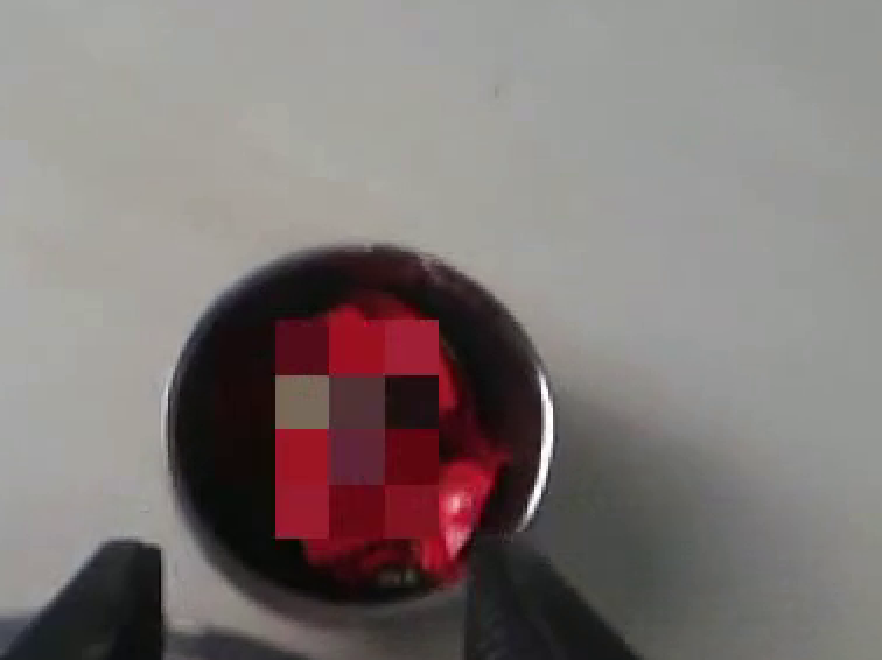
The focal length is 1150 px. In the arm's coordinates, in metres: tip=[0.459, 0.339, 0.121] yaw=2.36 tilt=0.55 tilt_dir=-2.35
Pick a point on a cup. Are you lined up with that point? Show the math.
Cup: at (194, 483)
Going straight down, the gripper lands at: (312, 588)
Gap right in the picture ≈ -0.020 m
Gap up in the picture ≈ 0.016 m
Picture right, in the arm's axes = (cos(yaw), sin(yaw)) = (cos(2.36), sin(2.36)) = (-0.710, 0.704)
Picture up, in the arm's axes = (-sin(yaw), cos(yaw)) = (-0.704, -0.710)
Move = gap right * picture right + gap up * picture up = -0.020 * (-0.710, 0.704) + 0.016 * (-0.704, -0.710) = (0.003, -0.025) m
New position = tip + move = (0.459, 0.339) + (0.003, -0.025) = (0.462, 0.314) m
Distance to move = sqrt(0.003^2 + (-0.025)^2) = 0.025 m
Lined up (within 0.02 m)? 0.025 >= 0.02, so no
